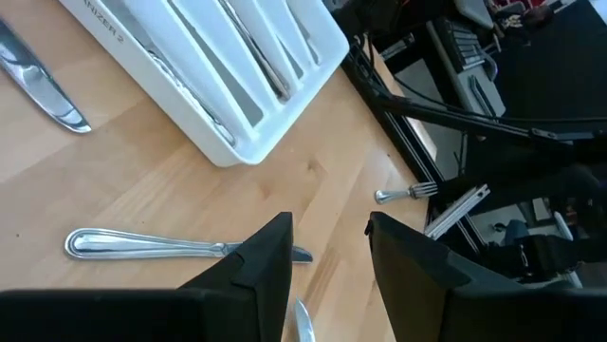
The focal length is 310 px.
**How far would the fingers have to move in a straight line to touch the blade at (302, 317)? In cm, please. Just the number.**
21.9

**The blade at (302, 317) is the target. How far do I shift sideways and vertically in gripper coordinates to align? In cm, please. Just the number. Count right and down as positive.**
[-1.4, 17.4]

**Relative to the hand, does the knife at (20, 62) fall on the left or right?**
left

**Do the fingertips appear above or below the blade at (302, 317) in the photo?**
above

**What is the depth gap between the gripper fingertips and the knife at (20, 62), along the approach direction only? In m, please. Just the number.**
0.116

